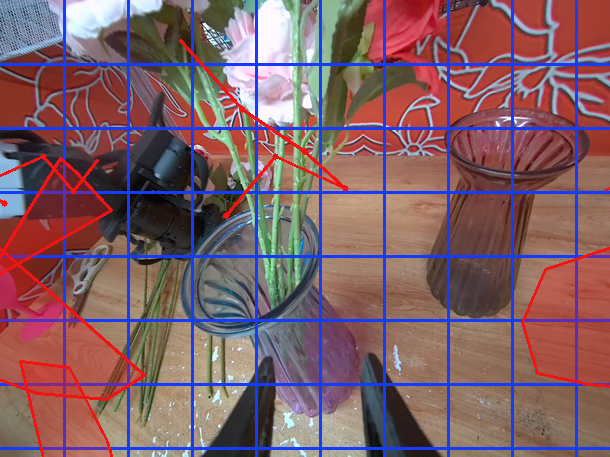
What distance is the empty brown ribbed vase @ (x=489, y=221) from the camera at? about 22.9 cm
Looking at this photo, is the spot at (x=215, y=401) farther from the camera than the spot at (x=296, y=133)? yes
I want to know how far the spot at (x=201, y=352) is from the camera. about 39.8 cm
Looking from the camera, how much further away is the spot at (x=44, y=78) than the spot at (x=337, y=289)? about 19.6 cm
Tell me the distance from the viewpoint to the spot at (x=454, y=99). about 49.4 cm
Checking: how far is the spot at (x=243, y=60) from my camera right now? about 14.3 cm
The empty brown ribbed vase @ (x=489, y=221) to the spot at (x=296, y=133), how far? about 19.8 cm
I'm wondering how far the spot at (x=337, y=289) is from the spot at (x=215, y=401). about 21.4 cm
